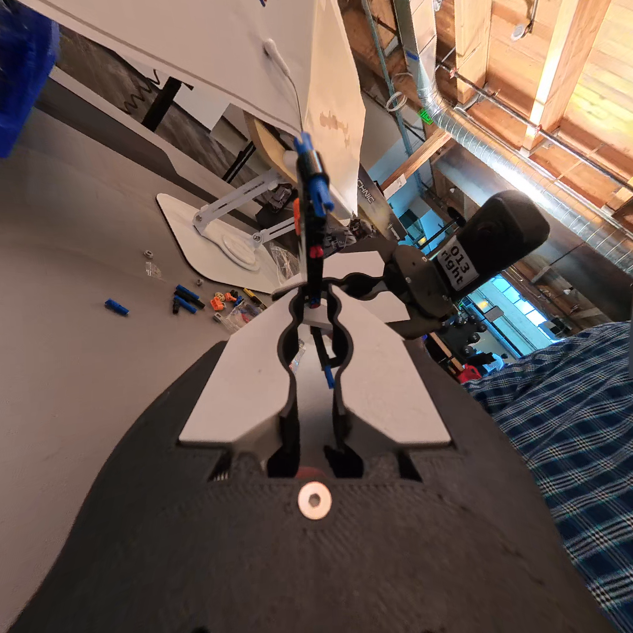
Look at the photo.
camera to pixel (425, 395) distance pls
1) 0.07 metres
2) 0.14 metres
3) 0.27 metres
1) 0.07 metres

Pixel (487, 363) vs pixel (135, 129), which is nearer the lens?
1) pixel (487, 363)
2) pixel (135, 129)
2) pixel (135, 129)

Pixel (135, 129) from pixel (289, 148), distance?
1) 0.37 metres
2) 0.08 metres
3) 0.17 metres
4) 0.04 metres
1) 0.37 metres

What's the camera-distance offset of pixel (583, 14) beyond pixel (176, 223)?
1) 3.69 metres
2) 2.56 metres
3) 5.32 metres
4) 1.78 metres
4) 1.78 metres

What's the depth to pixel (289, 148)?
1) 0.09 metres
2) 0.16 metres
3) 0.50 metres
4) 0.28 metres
4) 0.28 metres

